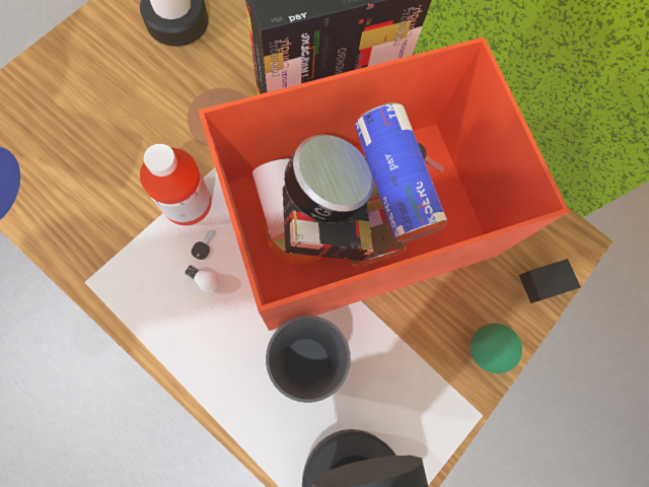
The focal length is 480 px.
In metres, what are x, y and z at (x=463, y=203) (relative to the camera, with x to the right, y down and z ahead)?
(0.182, -0.052, 0.623)

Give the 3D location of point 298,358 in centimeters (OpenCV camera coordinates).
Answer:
(-3.0, 13.4, 55.7)

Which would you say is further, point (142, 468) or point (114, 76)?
point (142, 468)

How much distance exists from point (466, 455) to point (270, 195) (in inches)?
39.35

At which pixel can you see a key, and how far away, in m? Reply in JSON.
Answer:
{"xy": [202, 247], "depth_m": 0.587}

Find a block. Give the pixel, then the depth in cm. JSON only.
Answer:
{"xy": [549, 281], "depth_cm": 57.8}

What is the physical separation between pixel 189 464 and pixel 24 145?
866 mm

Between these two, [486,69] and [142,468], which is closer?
[486,69]

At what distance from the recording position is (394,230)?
468mm

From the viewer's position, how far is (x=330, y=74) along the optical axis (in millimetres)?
531

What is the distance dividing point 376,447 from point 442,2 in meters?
0.639

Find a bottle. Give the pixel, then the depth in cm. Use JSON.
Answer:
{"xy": [175, 185], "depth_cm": 50.2}

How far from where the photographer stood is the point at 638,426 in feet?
4.115

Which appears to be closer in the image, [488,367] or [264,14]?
[264,14]

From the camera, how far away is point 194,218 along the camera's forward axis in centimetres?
58.1

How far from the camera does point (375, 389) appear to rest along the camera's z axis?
557 mm

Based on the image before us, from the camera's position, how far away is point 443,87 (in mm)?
560

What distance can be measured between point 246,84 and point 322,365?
1.273 feet

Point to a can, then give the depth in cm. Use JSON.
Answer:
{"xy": [328, 179], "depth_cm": 45.3}

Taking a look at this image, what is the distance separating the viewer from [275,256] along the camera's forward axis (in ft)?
1.934

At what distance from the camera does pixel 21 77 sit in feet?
2.100
